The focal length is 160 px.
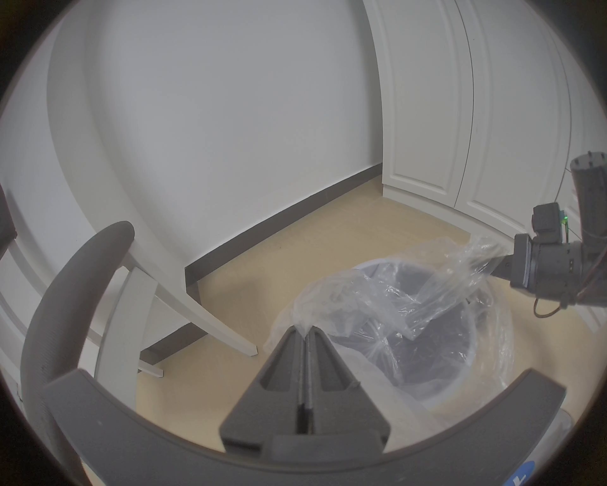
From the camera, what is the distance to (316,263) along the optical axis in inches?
24.35

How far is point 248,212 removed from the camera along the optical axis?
26.78 inches

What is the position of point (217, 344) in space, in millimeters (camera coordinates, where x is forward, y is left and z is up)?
(431, 271, -320)

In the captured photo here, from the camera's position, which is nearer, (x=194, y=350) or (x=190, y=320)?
(x=190, y=320)

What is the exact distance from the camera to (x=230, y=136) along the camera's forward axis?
0.493 meters

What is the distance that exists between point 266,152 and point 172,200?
0.404m

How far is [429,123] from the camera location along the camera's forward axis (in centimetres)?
45.9

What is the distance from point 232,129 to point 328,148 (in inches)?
18.76

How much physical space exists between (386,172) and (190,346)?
115.0 centimetres

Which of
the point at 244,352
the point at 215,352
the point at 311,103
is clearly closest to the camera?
the point at 244,352

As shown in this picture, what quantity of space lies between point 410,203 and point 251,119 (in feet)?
2.756

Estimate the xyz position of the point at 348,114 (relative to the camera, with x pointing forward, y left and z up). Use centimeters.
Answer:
(72.5, -24.8, 69.8)

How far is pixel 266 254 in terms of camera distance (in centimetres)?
70.9

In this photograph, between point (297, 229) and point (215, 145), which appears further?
point (297, 229)

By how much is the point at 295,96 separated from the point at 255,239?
2.166 ft

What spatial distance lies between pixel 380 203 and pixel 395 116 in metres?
0.451

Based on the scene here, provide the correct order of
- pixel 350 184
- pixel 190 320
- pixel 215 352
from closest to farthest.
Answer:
pixel 190 320 < pixel 215 352 < pixel 350 184

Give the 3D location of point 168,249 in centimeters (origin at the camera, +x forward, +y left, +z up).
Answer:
(52.5, 52.3, -2.3)

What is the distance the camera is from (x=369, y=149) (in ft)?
3.104

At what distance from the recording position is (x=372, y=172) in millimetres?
1068

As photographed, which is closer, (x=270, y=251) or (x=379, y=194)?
(x=270, y=251)

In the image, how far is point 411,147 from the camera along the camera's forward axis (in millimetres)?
586

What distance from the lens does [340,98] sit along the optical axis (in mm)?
653
